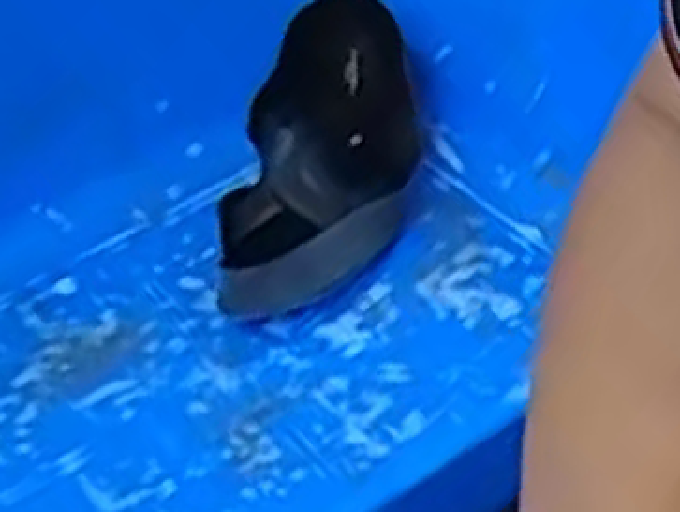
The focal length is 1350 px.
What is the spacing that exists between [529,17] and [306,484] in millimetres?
324

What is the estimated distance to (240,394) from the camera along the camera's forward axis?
713 millimetres

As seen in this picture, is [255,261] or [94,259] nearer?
[255,261]

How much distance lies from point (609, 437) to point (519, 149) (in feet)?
1.598

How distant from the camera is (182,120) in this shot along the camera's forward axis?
0.841m

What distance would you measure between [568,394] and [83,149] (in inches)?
20.76

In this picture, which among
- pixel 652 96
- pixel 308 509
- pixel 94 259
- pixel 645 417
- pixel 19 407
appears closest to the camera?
pixel 645 417

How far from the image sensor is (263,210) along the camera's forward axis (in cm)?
75.7

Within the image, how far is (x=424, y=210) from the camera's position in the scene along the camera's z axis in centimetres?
79.6

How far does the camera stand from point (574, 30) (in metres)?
0.783

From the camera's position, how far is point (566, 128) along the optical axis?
0.782m

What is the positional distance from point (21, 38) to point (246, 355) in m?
0.230

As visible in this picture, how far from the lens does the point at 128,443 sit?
699 millimetres

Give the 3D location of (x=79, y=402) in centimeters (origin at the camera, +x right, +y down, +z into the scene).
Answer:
(-13.8, 7.8, 72.3)

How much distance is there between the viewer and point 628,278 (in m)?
0.357

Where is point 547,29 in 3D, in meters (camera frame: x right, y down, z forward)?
(0.123, -0.134, 0.800)

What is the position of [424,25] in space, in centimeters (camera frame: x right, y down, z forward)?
(5.3, -14.3, 84.7)

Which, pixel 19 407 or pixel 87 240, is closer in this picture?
pixel 19 407

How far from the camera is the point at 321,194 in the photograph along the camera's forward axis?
0.768 metres

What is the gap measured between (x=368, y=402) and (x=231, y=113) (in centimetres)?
24.4

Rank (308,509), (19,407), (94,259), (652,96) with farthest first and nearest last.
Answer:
(94,259)
(19,407)
(308,509)
(652,96)

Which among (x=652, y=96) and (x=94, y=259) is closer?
(x=652, y=96)

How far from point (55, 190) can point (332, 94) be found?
178 millimetres
